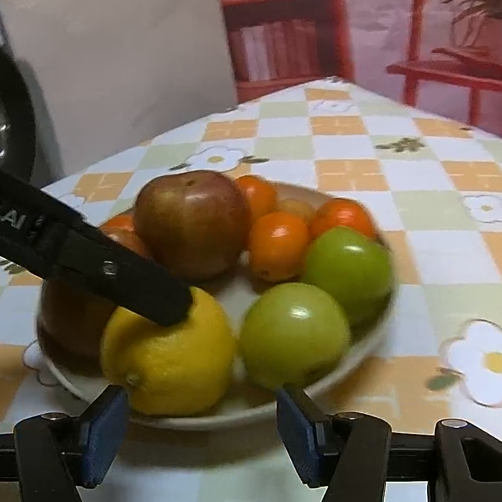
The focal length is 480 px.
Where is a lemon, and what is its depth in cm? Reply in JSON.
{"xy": [173, 370], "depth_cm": 17.4}
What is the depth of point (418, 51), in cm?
68.5
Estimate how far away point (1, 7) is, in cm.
105.0
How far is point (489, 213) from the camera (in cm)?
29.5
